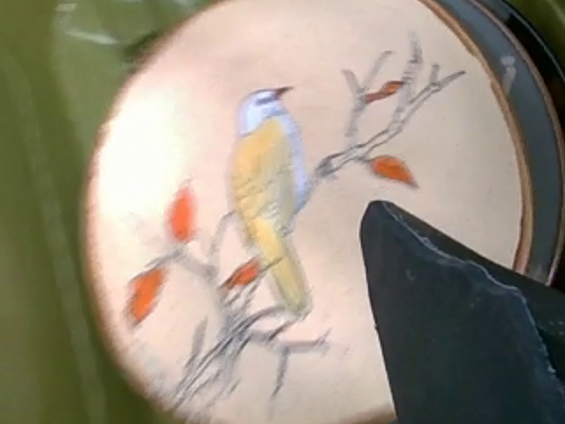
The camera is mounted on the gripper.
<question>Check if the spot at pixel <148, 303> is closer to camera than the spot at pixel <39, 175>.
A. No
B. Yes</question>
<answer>B. Yes</answer>
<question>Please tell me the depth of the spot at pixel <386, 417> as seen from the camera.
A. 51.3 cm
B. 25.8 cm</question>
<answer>B. 25.8 cm</answer>
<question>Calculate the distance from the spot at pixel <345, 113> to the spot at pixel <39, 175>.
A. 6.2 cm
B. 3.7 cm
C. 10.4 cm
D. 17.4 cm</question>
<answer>D. 17.4 cm</answer>
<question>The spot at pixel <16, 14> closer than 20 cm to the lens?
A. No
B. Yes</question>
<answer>A. No</answer>
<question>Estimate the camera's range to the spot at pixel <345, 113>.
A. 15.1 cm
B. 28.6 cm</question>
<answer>B. 28.6 cm</answer>
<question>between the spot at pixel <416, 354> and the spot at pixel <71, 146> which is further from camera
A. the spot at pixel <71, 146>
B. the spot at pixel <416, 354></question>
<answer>A. the spot at pixel <71, 146></answer>
